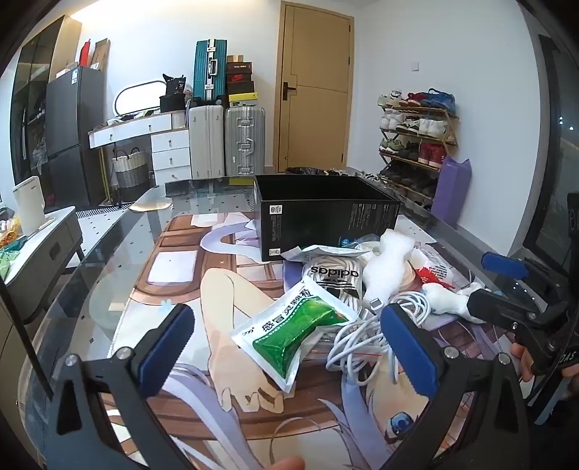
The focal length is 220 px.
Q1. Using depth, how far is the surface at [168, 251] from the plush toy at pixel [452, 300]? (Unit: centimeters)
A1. approx. 34.1 centimeters

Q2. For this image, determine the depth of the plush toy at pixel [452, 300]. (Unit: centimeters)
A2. approx. 17.6 centimeters

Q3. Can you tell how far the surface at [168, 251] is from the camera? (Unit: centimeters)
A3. approx. 26.3 centimeters

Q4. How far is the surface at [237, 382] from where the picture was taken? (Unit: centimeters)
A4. approx. 12.9 centimeters

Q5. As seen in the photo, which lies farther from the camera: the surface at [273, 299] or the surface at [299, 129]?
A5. the surface at [299, 129]

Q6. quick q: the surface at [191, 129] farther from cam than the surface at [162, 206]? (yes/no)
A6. yes

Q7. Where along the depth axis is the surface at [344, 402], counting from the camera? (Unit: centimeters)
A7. approx. 11.8 centimeters

